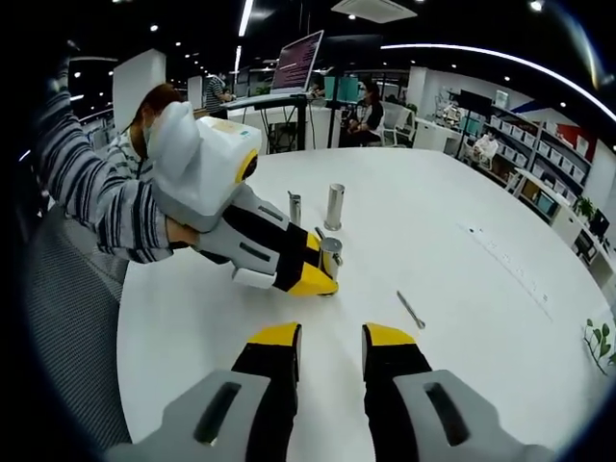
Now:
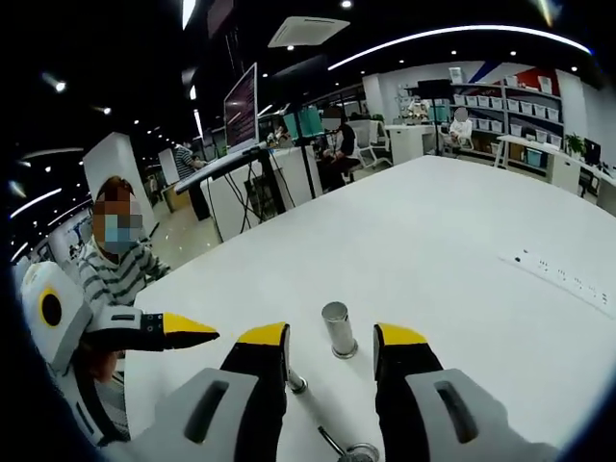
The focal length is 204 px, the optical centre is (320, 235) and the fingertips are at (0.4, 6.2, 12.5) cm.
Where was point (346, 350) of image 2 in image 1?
[334, 225]
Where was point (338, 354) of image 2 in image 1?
[328, 227]
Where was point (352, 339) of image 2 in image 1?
[339, 219]
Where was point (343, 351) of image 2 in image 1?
[331, 224]
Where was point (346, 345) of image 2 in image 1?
[334, 221]
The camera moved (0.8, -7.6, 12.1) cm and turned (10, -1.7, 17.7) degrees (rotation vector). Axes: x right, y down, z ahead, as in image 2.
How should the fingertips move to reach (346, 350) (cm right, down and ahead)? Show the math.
In image 1: (334, 225)
Lens distortion: too large to triangulate
Depth by eye ~ 16.2 cm
Right of the camera ~ 2.3 cm
Down from the camera ~ 10.4 cm
Offset = (right, down, depth) - fingertips = (2.3, 10.4, 16.2) - (0.4, 6.2, 12.5) = (1.9, 4.2, 3.7) cm
Between the fingers? no
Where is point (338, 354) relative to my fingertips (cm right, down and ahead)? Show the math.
In image 1: (328, 227)
Lens distortion: too large to triangulate
Depth by eye ~ 16.7 cm
Right of the camera ~ 1.6 cm
Down from the camera ~ 11.1 cm
Offset = (right, down, depth) - fingertips = (1.6, 11.1, 16.7) - (0.4, 6.2, 12.5) = (1.2, 4.9, 4.2) cm
Between the fingers? no
